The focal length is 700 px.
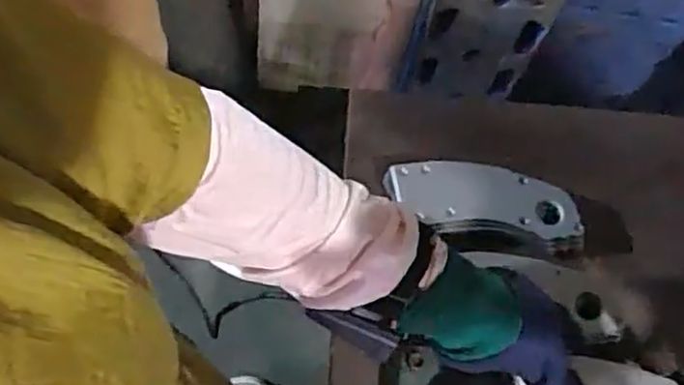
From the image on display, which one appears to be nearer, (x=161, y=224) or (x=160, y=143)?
(x=160, y=143)

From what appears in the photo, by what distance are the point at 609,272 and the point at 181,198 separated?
468 millimetres

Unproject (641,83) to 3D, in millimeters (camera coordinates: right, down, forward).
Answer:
(482, -175, 1117)

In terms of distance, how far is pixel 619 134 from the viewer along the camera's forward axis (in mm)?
713

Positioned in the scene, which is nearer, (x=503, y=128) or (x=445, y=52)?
(x=503, y=128)

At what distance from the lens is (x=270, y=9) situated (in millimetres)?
1190

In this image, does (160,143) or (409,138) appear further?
(409,138)

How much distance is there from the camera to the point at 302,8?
1182mm

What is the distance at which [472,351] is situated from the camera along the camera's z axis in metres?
0.46

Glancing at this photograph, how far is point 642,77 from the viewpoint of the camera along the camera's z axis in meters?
1.10

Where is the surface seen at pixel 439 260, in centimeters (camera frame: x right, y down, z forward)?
(6.3, 4.4, 44.8)

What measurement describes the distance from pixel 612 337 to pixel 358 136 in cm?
32.1

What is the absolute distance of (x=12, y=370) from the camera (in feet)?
0.73

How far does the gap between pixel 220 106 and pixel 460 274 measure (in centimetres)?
18.4

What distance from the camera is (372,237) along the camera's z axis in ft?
1.41

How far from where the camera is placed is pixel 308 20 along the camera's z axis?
3.973 feet

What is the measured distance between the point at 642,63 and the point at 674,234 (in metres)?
0.49

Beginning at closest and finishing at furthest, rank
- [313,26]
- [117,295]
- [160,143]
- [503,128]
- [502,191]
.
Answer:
[117,295]
[160,143]
[502,191]
[503,128]
[313,26]

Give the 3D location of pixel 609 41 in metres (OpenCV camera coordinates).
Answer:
(0.404, -0.228, 1.051)

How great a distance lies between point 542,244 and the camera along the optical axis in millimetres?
655

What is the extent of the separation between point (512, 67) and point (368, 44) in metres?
0.37

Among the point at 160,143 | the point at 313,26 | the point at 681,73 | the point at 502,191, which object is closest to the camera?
the point at 160,143

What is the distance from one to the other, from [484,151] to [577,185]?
9.9 cm
